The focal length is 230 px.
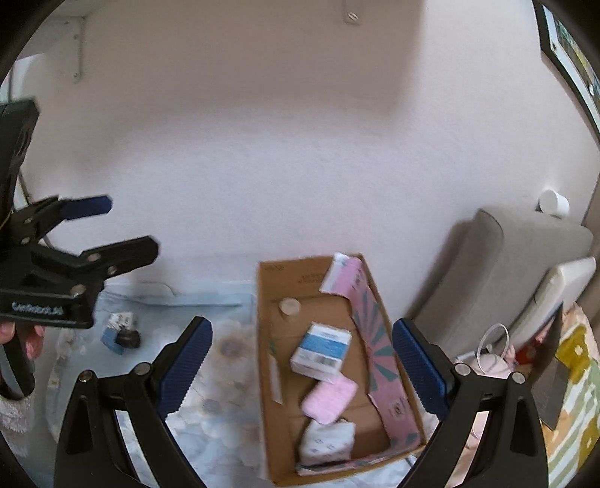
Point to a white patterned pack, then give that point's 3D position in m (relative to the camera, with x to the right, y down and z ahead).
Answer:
(327, 441), at (0.035, 0.224, 0.213)

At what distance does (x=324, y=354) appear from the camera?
0.309m

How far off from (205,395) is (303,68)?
0.462 m

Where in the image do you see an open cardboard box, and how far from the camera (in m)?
(276,323), 0.387 m

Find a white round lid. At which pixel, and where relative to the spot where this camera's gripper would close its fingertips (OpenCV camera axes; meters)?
(290,306), offset (-0.015, 0.049, 0.260)

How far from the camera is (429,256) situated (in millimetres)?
424

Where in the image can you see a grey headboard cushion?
[499,278]

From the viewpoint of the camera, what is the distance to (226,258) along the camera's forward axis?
1.224 feet

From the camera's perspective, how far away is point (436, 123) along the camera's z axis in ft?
0.807

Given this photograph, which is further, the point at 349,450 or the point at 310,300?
the point at 310,300

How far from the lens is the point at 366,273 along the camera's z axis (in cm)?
35.9

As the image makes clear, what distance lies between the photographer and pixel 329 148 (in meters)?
0.272

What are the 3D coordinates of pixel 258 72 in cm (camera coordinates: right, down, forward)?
(-4.5, -20.9, 19.9)

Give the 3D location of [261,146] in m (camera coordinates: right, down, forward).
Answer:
(-0.045, -0.136, 0.262)

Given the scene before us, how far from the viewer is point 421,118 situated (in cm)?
24.3

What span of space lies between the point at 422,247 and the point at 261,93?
1.249ft

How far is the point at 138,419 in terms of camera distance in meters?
0.043

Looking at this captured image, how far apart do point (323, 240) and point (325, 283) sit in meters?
0.082

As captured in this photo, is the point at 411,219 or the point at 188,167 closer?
the point at 188,167

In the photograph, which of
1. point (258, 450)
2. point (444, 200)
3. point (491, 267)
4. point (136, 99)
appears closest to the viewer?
point (136, 99)

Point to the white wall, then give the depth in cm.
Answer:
(300,150), 27.1 cm

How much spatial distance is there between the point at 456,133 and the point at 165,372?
413 millimetres

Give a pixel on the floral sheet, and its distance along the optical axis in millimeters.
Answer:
(225,353), 349 millimeters
